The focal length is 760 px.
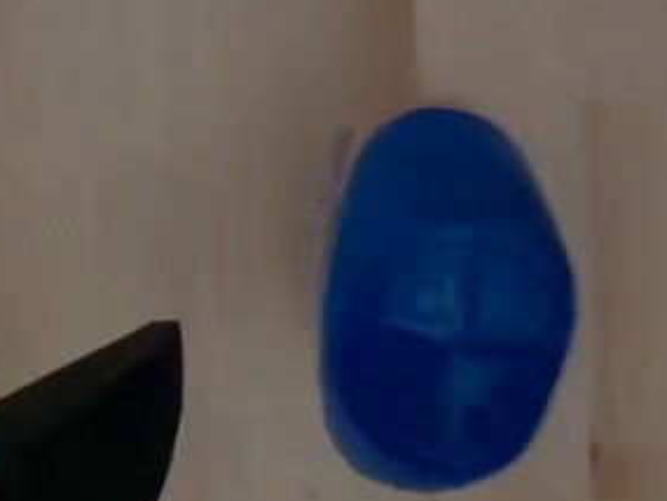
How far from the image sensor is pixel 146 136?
7.73 inches

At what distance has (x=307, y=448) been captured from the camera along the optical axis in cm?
21.5

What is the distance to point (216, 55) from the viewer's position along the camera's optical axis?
0.194 metres

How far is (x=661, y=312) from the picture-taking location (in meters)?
0.215

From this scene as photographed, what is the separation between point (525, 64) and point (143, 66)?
0.326 ft

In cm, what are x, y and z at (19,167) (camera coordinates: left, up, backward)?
(7.9, 2.1, -19.5)

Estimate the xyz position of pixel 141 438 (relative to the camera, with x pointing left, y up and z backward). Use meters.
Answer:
(0.023, -0.022, -0.092)

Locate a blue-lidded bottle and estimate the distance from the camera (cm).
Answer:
[448, 298], 11.1 cm

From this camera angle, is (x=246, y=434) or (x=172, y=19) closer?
(x=172, y=19)

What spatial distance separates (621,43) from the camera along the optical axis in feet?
0.658

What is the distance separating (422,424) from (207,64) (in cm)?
11.7

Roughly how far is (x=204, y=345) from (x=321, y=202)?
0.163 ft

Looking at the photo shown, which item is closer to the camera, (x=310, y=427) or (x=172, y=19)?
(x=172, y=19)

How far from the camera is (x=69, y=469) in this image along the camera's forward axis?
76 mm

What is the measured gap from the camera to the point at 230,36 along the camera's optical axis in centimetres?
19.3

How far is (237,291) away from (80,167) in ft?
0.167

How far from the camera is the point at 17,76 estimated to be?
0.192 metres
